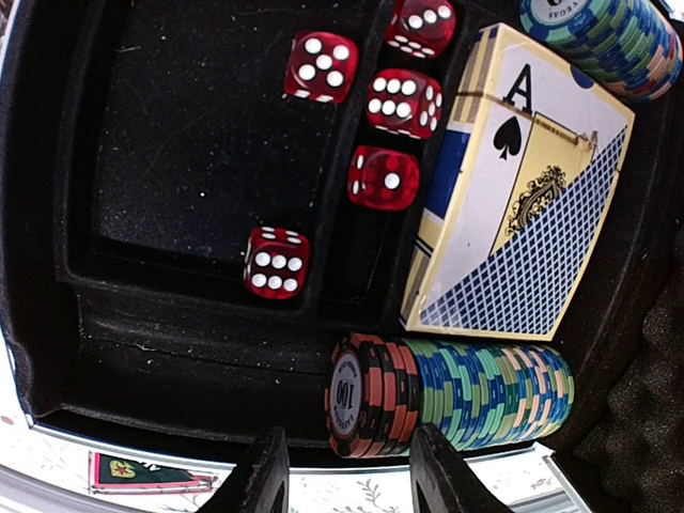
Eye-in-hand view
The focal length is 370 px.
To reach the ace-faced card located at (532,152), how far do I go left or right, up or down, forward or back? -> Your fingertips get to the ace-faced card located at (532,152) if you move the hand 5.2 centimeters right, 7.5 centimeters up and 3.1 centimeters forward.
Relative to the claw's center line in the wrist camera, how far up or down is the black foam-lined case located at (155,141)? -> The up/down move of the end effector in its own frame that lines it up with the black foam-lined case located at (155,141) is 7.8 centimeters up.
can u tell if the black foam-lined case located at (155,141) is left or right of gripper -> For alignment with the black foam-lined case located at (155,141), the direction of travel is left.
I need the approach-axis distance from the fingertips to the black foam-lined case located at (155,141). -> To be level with the black foam-lined case located at (155,141), the gripper must still advance 3.2 centimeters.
